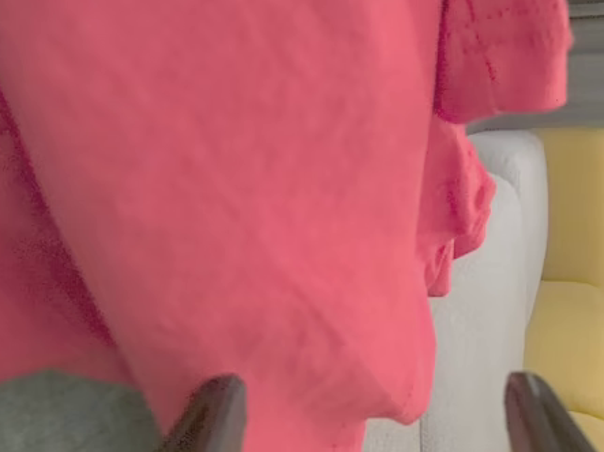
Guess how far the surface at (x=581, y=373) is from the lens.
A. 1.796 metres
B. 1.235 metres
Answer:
A
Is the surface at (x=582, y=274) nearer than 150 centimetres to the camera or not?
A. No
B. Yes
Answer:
A
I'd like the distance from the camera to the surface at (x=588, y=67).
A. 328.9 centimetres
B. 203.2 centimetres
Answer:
A
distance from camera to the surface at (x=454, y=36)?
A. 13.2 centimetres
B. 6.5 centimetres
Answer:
A
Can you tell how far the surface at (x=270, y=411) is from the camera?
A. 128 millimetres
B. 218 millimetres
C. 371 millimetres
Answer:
A
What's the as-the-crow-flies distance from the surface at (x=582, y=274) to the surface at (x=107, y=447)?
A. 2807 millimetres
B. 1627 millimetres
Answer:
A
